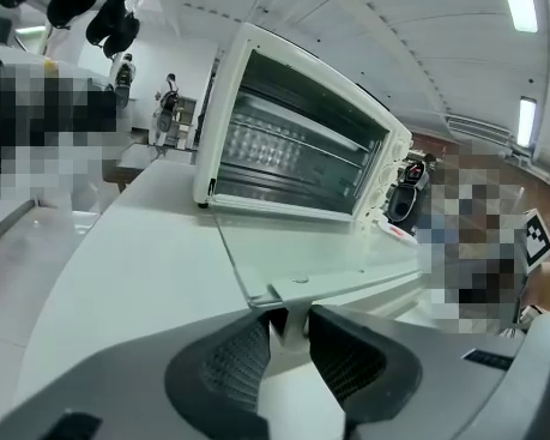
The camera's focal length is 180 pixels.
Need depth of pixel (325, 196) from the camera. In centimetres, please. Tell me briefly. Along the camera's viewing axis, pixel (325, 196) is 39.1 centimetres out.
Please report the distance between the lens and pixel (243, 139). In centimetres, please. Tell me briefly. Seen from the camera, pixel (243, 139) lies at a depth of 27.5 centimetres.
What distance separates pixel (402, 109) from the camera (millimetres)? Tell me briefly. The z-distance from the camera to pixel (402, 109) is 3343 millimetres.
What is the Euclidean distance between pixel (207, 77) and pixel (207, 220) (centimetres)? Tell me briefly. distance from pixel (207, 77) to pixel (207, 220) is roughly 494.4 centimetres
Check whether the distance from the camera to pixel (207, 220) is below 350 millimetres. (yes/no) yes
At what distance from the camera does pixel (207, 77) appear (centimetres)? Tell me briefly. Pixel (207, 77) lies at roughly 352.7 centimetres from the camera.
